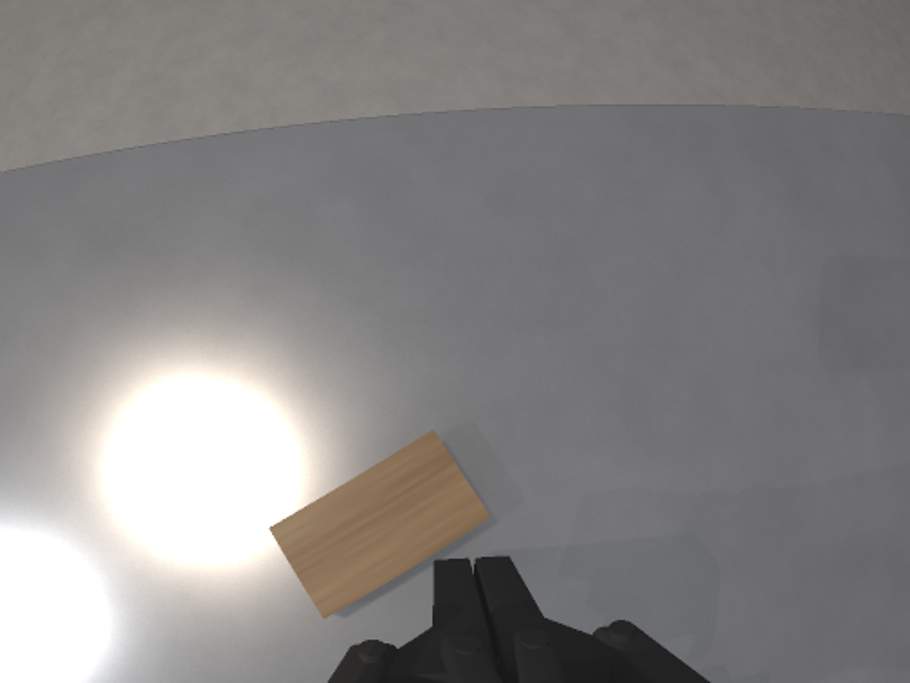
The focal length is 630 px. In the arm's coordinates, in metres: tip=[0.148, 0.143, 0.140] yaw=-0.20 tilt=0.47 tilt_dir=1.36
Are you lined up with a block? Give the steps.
Block: pixel (379, 525)
Where the gripper would land: (445, 584)
Offset right in the image ≈ -0.019 m
Offset up in the image ≈ 0.019 m
Image right, in the arm's axes = (cos(yaw), sin(yaw)) = (cos(-0.20), sin(-0.20)) = (0.980, -0.199)
Image up, in the arm's axes = (-sin(yaw), cos(yaw)) = (0.199, 0.980)
Move = offset right * image right + offset up * image up = -0.019 * (0.980, -0.199) + 0.019 * (0.199, 0.980) = (-0.015, 0.022) m
Goal = tip + move = (0.148, 0.143) + (-0.015, 0.022) = (0.133, 0.165) m
Length of the move = sqrt((-0.015)^2 + 0.022^2) = 0.027 m
Lined up (within 0.02 m)? 0.027 >= 0.02, so no
